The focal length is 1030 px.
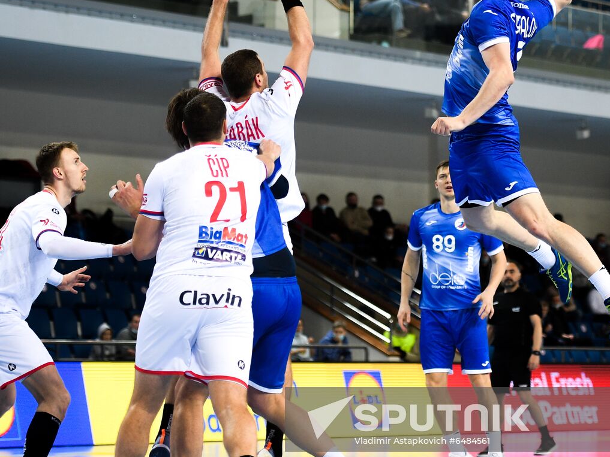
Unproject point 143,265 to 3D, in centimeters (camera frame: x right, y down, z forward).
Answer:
(-264, 60, 1669)

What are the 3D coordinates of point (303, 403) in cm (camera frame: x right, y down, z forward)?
(-2, 208, 1221)

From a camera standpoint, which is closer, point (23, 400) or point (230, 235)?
point (230, 235)

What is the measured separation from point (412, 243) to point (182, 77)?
9346mm

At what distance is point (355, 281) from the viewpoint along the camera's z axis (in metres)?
17.9

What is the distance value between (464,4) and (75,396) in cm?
949

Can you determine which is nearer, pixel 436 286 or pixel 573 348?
pixel 436 286

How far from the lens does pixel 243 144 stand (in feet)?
17.8

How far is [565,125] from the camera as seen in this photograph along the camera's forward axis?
69.2 feet

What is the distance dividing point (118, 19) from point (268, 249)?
10557 millimetres

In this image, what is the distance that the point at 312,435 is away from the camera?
535 cm

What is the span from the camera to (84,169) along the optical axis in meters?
5.99

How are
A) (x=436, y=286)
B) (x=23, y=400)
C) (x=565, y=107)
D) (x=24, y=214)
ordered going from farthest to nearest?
(x=565, y=107) > (x=23, y=400) > (x=436, y=286) > (x=24, y=214)

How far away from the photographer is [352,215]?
20551 mm

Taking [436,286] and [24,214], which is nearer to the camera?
[24,214]

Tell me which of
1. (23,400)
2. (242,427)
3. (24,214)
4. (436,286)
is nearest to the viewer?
(242,427)

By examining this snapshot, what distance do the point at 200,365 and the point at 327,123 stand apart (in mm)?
18100

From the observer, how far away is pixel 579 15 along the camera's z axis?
18.1 metres

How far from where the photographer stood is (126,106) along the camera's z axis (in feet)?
66.7

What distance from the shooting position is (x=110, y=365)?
11.6 m

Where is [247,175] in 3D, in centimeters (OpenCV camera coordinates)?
(-26, -24, 464)

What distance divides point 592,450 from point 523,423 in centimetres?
300

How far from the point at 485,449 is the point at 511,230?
4.39 m
